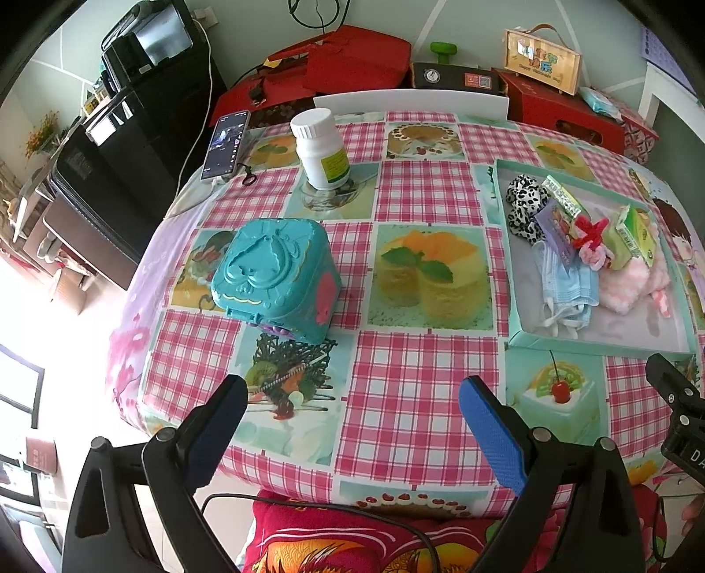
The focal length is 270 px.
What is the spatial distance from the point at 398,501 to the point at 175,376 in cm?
25.3

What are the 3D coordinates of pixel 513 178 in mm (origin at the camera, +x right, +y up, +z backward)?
(210, 161, -277)

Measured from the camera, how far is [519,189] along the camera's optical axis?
0.235 metres

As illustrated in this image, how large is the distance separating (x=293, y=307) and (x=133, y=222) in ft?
2.193

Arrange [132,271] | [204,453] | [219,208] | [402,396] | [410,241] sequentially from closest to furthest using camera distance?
[204,453], [402,396], [410,241], [219,208], [132,271]

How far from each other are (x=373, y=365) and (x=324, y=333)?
4.9 cm

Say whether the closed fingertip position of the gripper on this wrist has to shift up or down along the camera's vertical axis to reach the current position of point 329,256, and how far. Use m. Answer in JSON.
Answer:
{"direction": "up", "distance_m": 0.070}

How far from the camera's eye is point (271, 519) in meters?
0.161

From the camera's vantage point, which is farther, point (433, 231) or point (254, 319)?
point (433, 231)

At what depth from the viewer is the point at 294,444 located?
0.194 meters

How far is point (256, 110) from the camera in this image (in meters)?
0.494

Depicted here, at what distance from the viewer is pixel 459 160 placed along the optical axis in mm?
316

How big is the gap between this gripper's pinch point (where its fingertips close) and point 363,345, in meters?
0.100

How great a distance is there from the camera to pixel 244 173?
393 millimetres

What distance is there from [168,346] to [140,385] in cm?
6.8

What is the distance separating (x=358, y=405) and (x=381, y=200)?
0.228 metres

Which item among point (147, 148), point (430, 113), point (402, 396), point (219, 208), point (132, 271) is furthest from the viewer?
point (132, 271)

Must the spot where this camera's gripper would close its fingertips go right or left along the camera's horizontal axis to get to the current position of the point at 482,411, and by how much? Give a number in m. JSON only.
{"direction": "right", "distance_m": 0.048}

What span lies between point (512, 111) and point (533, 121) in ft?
0.231

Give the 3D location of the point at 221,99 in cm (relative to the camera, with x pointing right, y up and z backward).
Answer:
(-35.4, 55.4, -51.7)

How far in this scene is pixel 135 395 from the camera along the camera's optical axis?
24.2cm

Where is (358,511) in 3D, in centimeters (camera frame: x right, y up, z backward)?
(0.6, -15.7, -16.0)

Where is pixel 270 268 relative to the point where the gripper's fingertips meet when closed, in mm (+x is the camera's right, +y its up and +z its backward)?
(-54, 58, -43)

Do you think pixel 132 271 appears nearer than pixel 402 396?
No

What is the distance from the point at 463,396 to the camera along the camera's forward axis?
0.103 meters

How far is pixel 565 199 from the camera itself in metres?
0.212

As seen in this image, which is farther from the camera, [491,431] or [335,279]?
[335,279]
